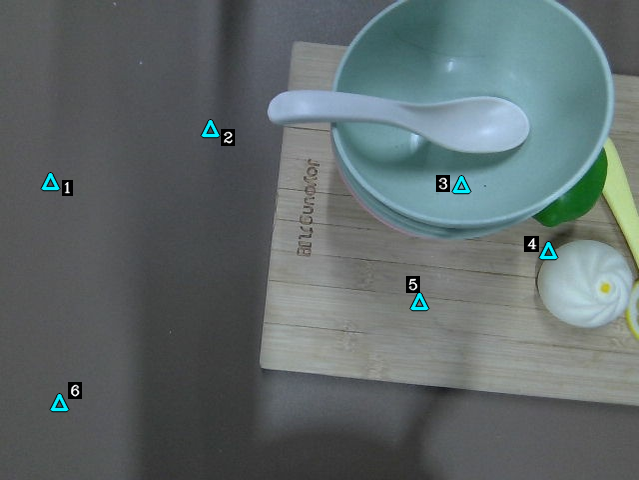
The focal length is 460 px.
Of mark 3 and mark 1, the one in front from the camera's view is mark 3.
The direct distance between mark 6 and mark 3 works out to 327 mm.
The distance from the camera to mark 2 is 345 mm.
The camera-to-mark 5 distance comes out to 334 mm.
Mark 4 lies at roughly 336 mm from the camera.
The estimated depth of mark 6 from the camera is 345 mm.
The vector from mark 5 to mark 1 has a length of 289 mm.
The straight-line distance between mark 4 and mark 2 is 265 mm.
